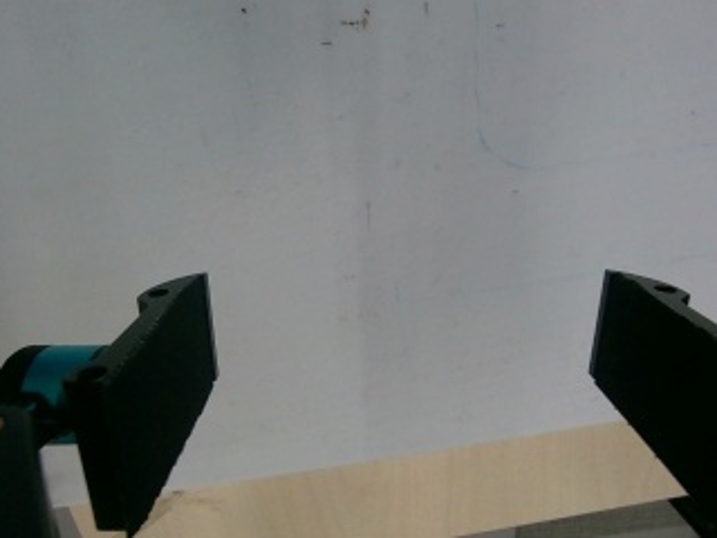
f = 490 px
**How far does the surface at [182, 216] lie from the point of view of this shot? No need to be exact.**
~26 centimetres

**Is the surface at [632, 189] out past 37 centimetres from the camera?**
nope

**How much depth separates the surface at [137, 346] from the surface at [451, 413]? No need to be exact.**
~26 centimetres

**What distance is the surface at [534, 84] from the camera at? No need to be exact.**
~26 centimetres

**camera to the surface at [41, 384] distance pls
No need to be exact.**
~7 centimetres

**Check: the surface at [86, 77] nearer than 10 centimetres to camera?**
nope

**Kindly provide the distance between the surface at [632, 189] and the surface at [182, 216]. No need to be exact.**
~26 centimetres

